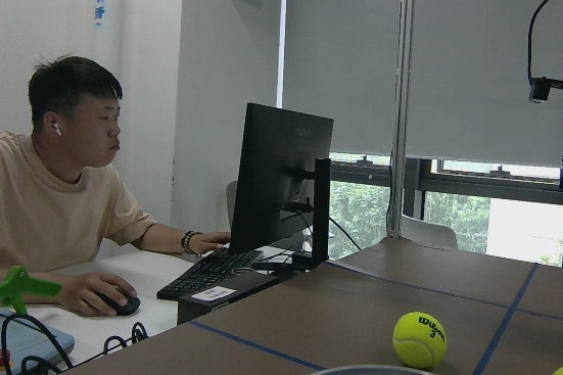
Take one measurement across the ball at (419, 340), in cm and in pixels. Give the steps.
Physical span ~ 6.8 cm
Edges: (392, 340), (447, 340)
Span in pixels = 447 - 392 = 55 px
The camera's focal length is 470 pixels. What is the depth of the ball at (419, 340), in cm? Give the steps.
Distance = focal length * physical span / span in pixels = 470 * 6.8 / 55 = 58.1 cm
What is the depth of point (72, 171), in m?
1.15
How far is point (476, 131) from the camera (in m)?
2.50
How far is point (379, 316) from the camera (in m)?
0.78
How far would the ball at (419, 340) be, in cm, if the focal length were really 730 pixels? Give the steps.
Distance = focal length * physical span / span in pixels = 730 * 6.8 / 55 = 90.3 cm
